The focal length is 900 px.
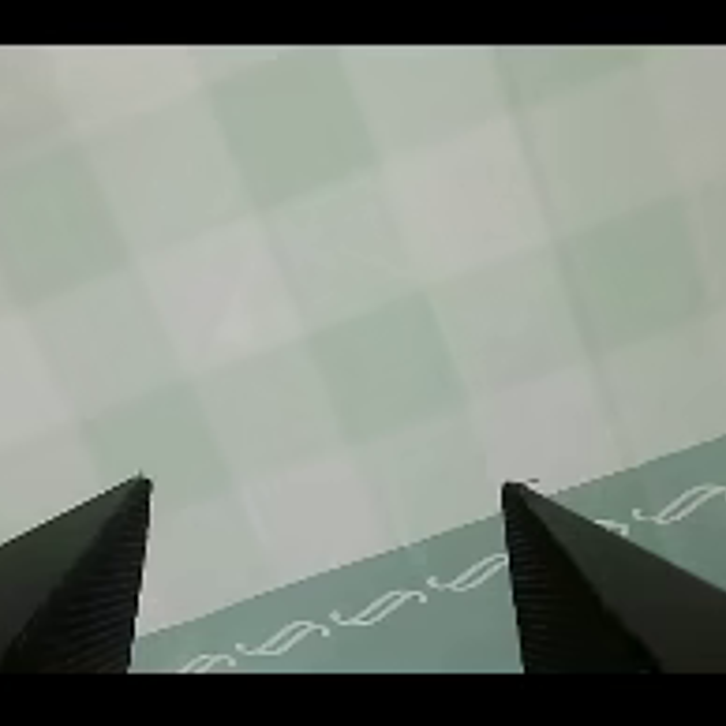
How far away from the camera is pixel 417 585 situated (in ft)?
0.987

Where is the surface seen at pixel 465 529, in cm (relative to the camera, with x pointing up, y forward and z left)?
(-5.5, 29.5, -3.4)

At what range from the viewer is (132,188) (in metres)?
0.264

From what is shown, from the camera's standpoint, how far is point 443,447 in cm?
28.7

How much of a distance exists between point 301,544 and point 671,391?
128 mm

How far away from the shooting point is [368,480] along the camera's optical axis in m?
0.290

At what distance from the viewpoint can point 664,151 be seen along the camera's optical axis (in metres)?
0.262

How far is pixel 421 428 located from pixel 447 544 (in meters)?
0.042

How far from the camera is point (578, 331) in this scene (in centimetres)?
27.7

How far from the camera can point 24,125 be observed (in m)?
0.260

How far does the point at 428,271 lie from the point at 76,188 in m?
0.107

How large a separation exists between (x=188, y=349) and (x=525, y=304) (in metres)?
0.104

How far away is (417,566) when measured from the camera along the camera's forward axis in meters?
0.299

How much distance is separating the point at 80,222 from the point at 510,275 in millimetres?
130

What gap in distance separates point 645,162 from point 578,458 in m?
0.093

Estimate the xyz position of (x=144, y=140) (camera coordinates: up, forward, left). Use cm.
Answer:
(6.5, 26.1, 6.4)

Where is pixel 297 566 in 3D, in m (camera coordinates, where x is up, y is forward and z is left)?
(-0.068, 0.299, 0.022)

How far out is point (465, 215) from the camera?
26.7 centimetres
